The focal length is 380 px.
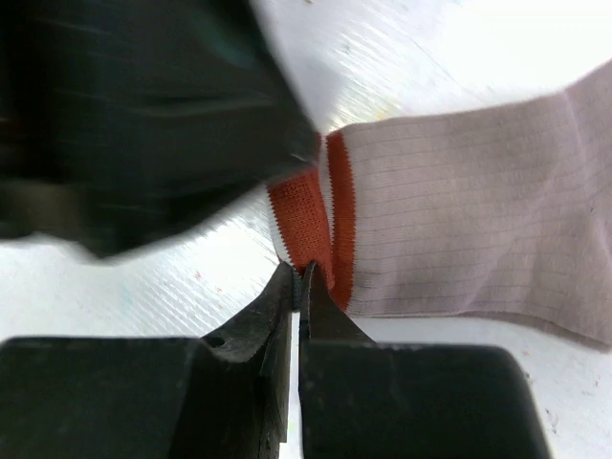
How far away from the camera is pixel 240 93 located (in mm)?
93

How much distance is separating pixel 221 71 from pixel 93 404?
0.075 metres

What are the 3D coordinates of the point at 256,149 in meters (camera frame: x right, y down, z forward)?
(-0.015, -0.021, 0.101)

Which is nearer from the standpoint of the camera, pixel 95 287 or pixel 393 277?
pixel 393 277

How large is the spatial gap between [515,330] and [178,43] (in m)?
0.155

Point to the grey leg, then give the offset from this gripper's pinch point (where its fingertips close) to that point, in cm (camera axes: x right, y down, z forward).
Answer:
(459, 216), offset (6.2, -2.3, -0.3)

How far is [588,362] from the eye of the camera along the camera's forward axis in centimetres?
14.9

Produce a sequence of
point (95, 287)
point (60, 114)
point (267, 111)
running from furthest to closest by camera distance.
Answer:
point (95, 287)
point (267, 111)
point (60, 114)

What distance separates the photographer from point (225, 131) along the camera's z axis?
90mm

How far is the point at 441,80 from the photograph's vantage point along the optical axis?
15.2cm

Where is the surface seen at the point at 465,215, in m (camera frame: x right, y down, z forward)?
(0.059, -0.005, 0.146)

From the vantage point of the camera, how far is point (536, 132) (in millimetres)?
142

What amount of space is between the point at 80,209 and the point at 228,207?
0.035 meters

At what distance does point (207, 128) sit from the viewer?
0.278 ft

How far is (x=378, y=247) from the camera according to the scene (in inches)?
5.91

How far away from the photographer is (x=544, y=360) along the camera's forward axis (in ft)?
0.495

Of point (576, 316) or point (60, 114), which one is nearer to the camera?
point (60, 114)

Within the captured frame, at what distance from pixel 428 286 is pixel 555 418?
0.247 feet
